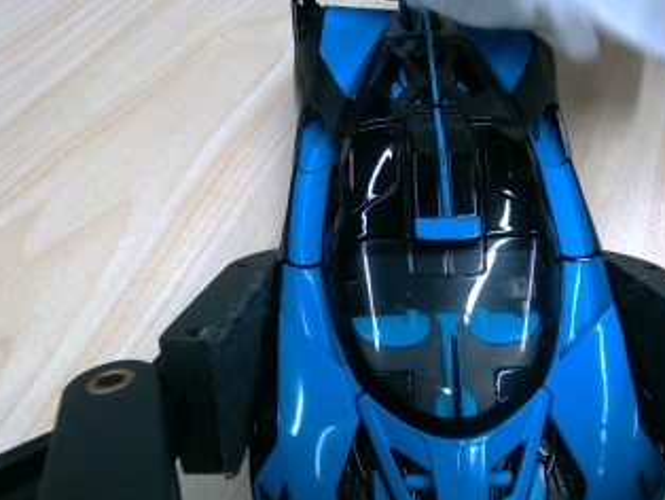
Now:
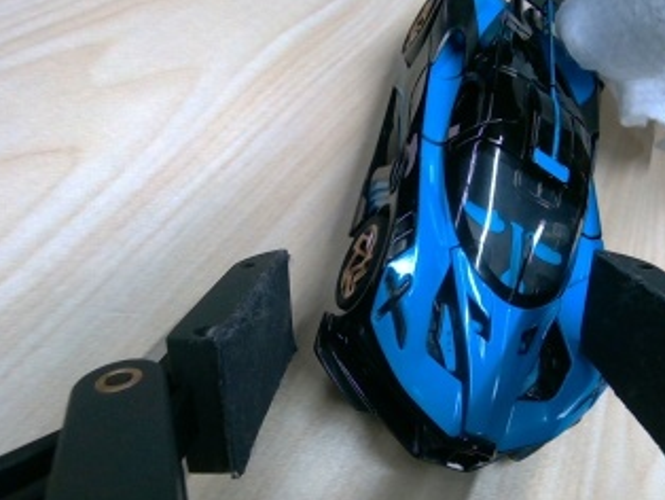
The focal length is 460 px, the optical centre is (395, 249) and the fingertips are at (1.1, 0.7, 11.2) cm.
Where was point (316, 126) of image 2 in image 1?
[265, 224]
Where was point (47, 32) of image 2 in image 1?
out of view
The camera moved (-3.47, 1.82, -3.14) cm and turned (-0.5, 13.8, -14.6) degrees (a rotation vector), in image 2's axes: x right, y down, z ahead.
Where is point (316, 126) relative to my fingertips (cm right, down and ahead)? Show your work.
Match in image 1: (265, 224)
Lens distortion: small
Without the rotation = (265, 224) rotated by (0.5, -13.8, 14.6) degrees = (148, 167)
Disparity in x = 148 - 316 = -168 px
Pixels from centre = 148 - 395 = -247 px
Depth = (focal length * move right - pixels from centre * move ahead) / disparity = (460 * (-3.47) - (-247) * (-3.14)) / (-168) = (-1596.2 - 775.58) / (-168) = -2371.78 / (-168) = 14.1 cm
Right of the camera = (x - centre x) * depth / focal length = (316 - 395) * 14.1 / 460 = -2.4 cm
Down from the camera = (y - centre y) * depth / focal length = (126 - 249) * 14.1 / 460 = -3.8 cm
Offset = (right, down, depth) - fingertips = (-2.4, -3.8, 14.1) - (1.1, 0.7, 11.2) = (-3.5, -4.5, 2.9) cm
Between the fingers? no
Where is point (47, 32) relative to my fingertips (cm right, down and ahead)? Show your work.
Match in image 1: out of view, so can't triangulate
Depth ~ 12.3 cm
Right of the camera = (x - centre x) * depth / focal length = (47 - 395) * 12.3 / 460 = -9.3 cm
Down from the camera = (y - centre y) * depth / focal length = (32 - 249) * 12.3 / 460 = -5.8 cm
Offset = (right, down, depth) - fingertips = (-9.3, -5.8, 12.3) - (1.1, 0.7, 11.2) = (-10.4, -6.5, 1.1) cm
Between the fingers? no
